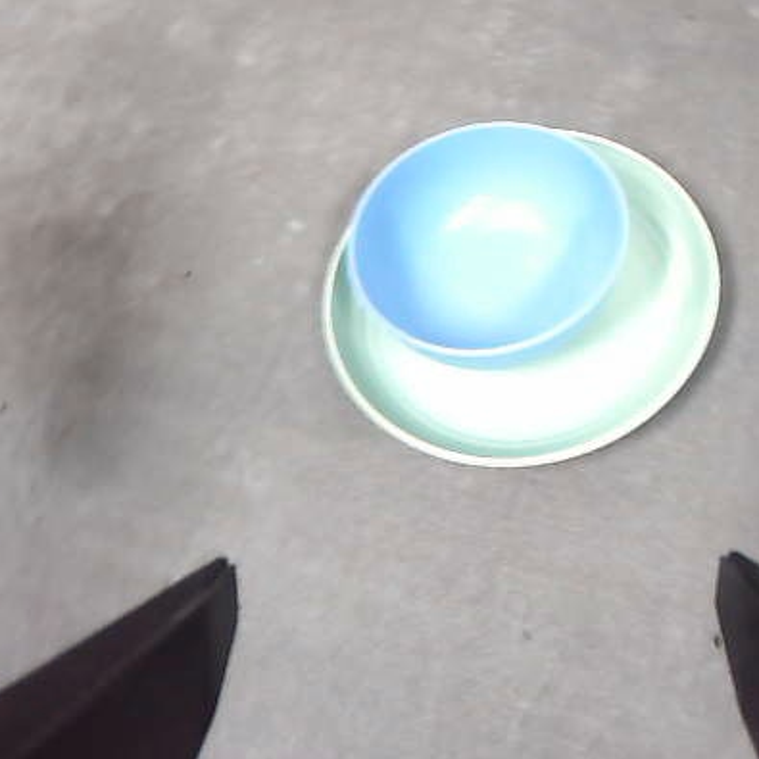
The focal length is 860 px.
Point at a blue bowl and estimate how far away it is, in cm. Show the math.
Location: (489, 241)
Opposite edges: (398, 329), (581, 146)
Apparent size = sqrt((581 - 398)**2 + (329 - 146)**2) = 259 px
Actual size ~ 13.2 cm
Distance = focal length * actual size / apparent size = 860 * 13.2 / 259 = 43.8 cm
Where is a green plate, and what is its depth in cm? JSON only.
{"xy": [615, 389], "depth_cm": 42.5}
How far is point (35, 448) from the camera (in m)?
0.465
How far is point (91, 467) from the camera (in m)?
0.455
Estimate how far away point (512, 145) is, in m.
0.457
